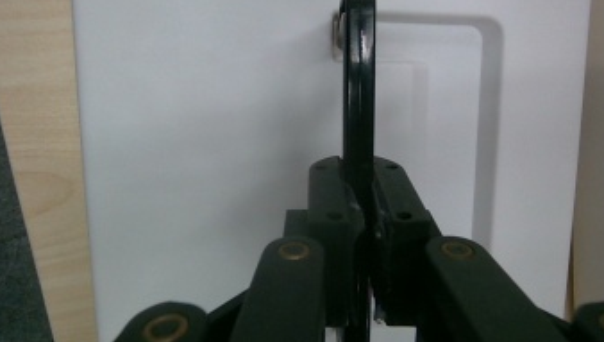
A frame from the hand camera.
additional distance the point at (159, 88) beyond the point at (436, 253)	85 mm
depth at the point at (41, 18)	159 mm
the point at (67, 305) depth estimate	177 mm
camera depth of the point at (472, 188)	173 mm
